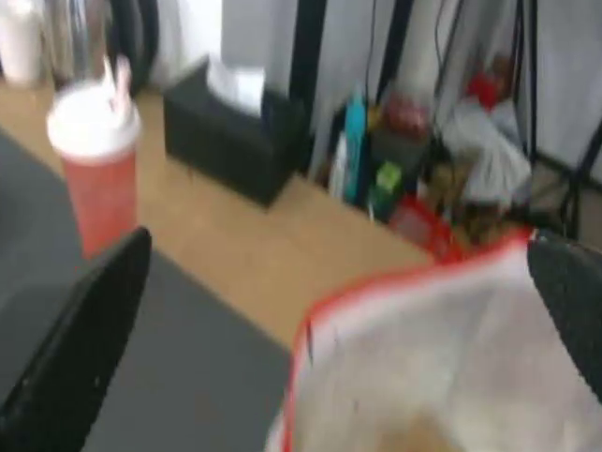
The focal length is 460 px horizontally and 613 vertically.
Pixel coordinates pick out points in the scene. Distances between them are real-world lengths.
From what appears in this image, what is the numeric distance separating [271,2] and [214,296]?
1.358 ft

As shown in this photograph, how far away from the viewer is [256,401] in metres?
0.53

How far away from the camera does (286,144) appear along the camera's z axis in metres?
0.73

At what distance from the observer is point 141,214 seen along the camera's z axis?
28.01 inches

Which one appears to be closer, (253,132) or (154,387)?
(154,387)

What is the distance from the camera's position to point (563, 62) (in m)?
2.50

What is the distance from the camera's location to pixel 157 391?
0.52m

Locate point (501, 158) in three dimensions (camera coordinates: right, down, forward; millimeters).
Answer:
(771, -192, 1751)

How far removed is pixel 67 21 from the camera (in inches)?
30.39

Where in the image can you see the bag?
[449, 376]

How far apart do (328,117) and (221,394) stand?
0.60 m

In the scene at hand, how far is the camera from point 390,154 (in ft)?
3.84

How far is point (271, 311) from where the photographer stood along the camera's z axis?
62.6 cm

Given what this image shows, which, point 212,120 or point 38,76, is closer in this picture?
point 212,120

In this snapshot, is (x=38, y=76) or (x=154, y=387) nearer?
(x=154, y=387)

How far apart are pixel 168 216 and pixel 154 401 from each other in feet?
0.88

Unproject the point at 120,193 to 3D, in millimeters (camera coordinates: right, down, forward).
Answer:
(-195, -26, 493)

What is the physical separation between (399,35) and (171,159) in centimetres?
65.7
